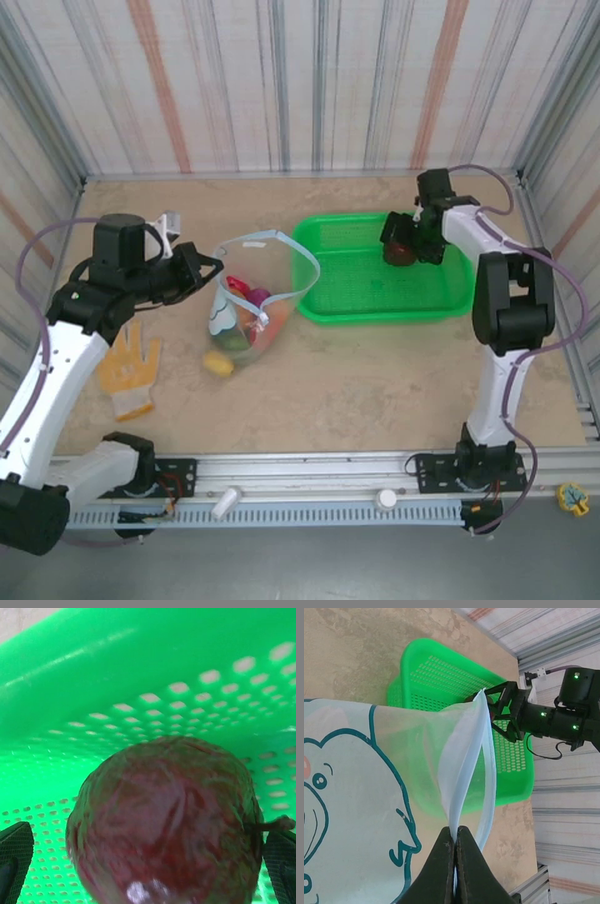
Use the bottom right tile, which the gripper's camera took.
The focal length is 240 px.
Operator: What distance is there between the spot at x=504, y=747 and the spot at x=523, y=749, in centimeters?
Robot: 4.9 centimeters.
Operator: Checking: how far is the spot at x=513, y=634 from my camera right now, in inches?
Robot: 30.1 inches.
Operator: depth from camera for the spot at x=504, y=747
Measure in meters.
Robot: 0.608 meters.
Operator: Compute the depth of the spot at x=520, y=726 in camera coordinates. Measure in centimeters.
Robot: 46.3 centimeters.
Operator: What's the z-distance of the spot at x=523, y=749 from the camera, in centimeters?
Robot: 58.2 centimeters.
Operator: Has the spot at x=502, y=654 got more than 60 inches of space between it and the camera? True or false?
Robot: False.
